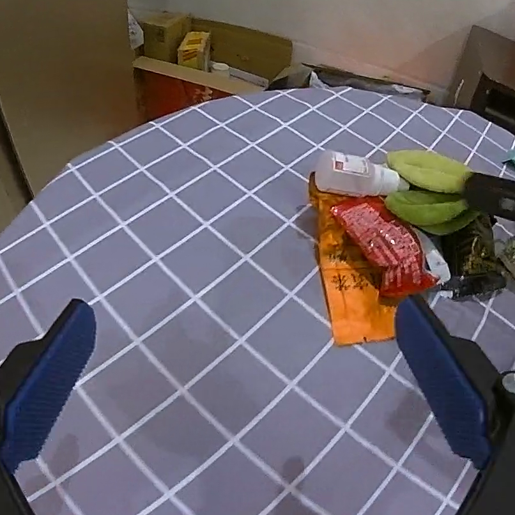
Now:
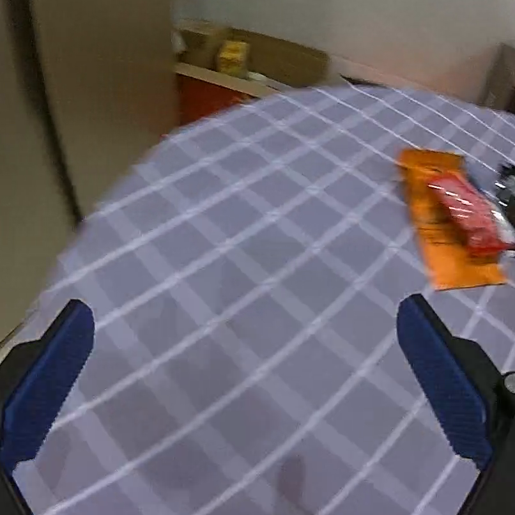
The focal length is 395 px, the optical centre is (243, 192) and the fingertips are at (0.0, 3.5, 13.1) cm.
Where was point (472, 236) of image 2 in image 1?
[389, 276]
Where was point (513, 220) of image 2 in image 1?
[451, 252]
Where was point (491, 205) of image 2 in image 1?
[419, 236]
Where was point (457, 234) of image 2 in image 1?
[371, 274]
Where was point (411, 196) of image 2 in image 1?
[318, 229]
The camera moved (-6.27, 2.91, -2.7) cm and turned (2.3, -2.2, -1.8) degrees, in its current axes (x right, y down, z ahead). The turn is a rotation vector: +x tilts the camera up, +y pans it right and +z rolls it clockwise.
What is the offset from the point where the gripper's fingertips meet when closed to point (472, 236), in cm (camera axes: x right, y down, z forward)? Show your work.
Match in image 1: (389, 276)
Lens distortion: too large to triangulate
Depth by eye ≈ 22.4 cm
Right of the camera ≈ 14.8 cm
Down from the camera ≈ 2.8 cm
Offset = (right, down, depth) − fingertips = (14.8, 2.8, 22.4) − (0.0, 3.5, 13.1) = (14.8, -0.7, 9.3) cm
Would closing now pinch that exact spot? no
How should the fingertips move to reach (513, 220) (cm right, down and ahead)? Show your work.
Match in image 1: (451, 252)
Lens distortion: large, but it mostly cancels out here
Without the rotation = (451, 252) rotated by (-2.3, 2.2, 1.8) degrees = (470, 277)
Shift in y = 277 − 220 = 57 px
Pixels from centre = 277 − 192 = 85 px
Depth = (focal length × move down − pixels from centre × move ahead) ÷ shift = (395 × 2.91 − 85 × (-2.7)) ÷ 57 = (1149.45 − (-229.5)) ÷ 57 = 1378.95 ÷ 57 = 24.2 cm
Right of the camera ≈ 20.0 cm
Down from the camera ≈ 2.1 cm
Offset = (right, down, depth) − fingertips = (20.0, 2.1, 24.2) − (0.0, 3.5, 13.1) = (20.0, -1.4, 11.1) cm
Would closing now pinch that exact spot? no
